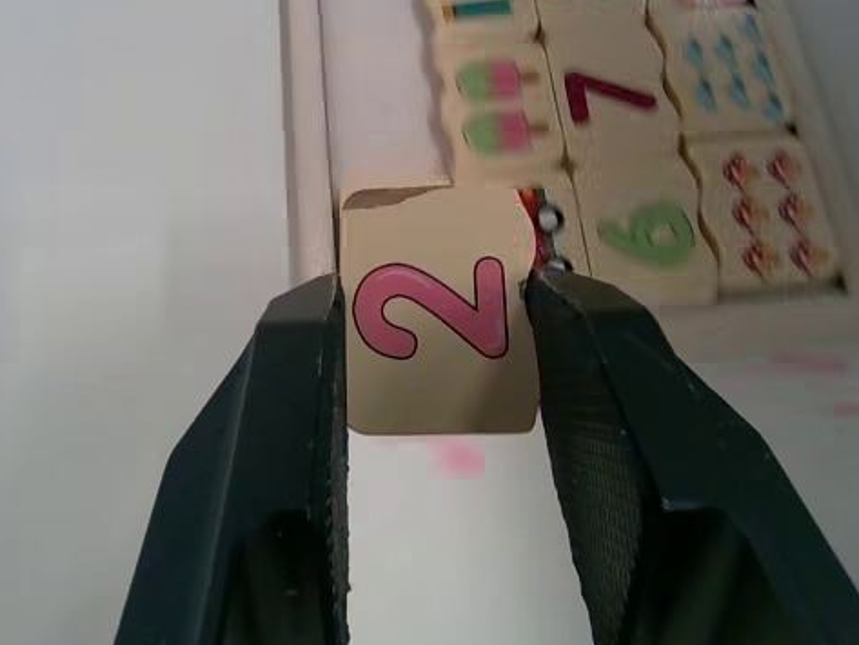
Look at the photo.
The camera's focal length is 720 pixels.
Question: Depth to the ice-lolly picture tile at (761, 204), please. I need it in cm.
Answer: about 16.5 cm

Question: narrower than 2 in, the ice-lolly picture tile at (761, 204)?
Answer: yes

